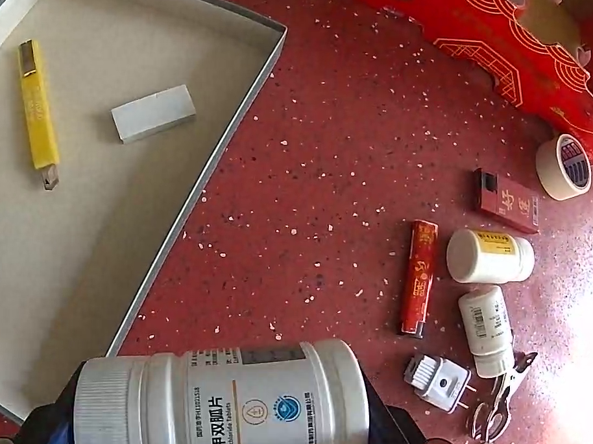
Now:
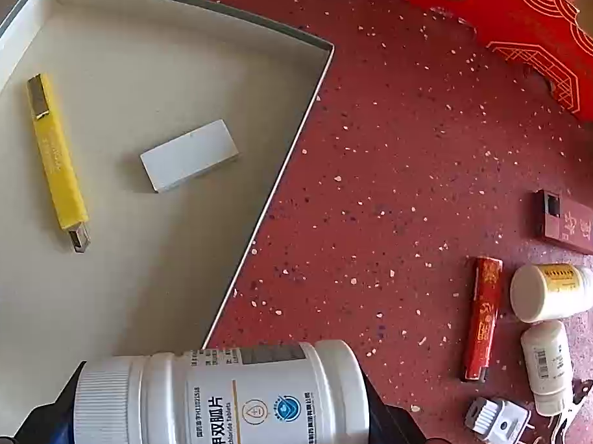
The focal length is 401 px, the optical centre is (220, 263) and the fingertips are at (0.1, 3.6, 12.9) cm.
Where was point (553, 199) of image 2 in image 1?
[491, 177]
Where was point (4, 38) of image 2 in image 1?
[2, 9]
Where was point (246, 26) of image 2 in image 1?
[214, 10]
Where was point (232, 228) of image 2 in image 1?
[184, 177]
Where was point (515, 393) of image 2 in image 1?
[454, 354]
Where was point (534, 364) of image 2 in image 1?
[471, 324]
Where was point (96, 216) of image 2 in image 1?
[67, 159]
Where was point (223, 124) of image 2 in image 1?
[185, 88]
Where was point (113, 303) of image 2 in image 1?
[74, 238]
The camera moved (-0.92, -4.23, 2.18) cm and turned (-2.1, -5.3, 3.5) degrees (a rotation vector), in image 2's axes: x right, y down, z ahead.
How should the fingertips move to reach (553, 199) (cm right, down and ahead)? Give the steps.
In image 1: (491, 177)
Lens distortion: too large to triangulate
Estimated depth ≈ 20.2 cm
Right of the camera ≈ 23.0 cm
Down from the camera ≈ -4.4 cm
From the fingertips = (right, down, depth) - fingertips = (23.0, -4.4, 20.2) - (0.1, 3.6, 12.9) = (22.9, -8.0, 7.3) cm
Between the fingers? no
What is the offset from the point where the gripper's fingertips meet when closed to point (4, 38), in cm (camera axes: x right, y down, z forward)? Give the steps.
In image 1: (2, 9)
Lens distortion: too large to triangulate
Estimated depth ≈ 21.3 cm
Right of the camera ≈ -14.7 cm
Down from the camera ≈ -15.4 cm
From the fingertips = (right, down, depth) - fingertips = (-14.7, -15.4, 21.3) - (0.1, 3.6, 12.9) = (-14.8, -19.0, 8.4) cm
Between the fingers? no
